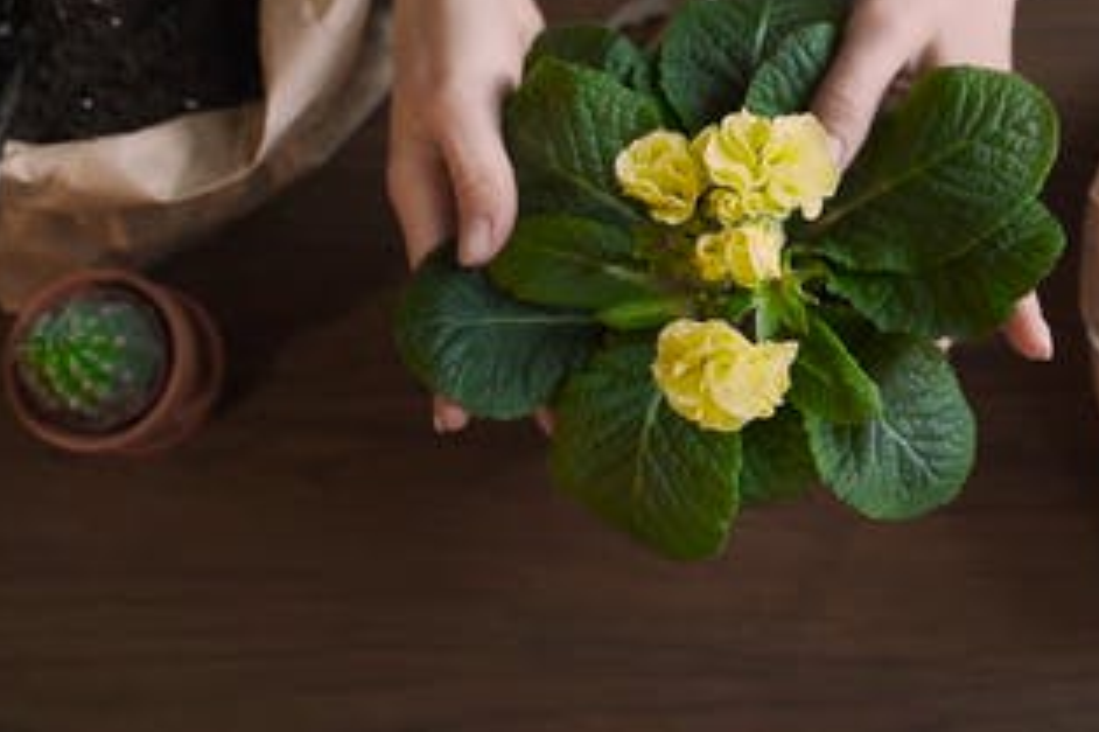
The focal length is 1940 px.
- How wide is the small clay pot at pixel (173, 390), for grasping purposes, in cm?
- ~7.9 centimeters.
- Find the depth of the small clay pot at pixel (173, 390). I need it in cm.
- ~68.9 centimeters.
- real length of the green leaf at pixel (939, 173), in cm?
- ~8.1 centimeters.
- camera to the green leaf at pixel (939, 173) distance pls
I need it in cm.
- ~58.6 centimeters.
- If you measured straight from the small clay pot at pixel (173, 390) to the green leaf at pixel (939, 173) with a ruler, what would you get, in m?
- ~0.289 meters.
